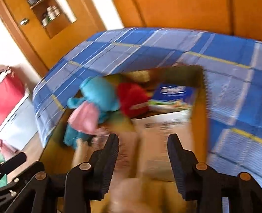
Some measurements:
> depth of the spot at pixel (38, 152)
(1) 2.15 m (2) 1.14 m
(2) 1.14 m
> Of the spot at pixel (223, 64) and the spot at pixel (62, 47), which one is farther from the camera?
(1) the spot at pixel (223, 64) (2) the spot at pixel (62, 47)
(2) the spot at pixel (62, 47)
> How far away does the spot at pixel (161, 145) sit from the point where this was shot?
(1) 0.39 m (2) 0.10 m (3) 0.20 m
(3) 0.20 m
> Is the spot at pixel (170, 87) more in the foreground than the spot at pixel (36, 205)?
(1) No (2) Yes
(1) No
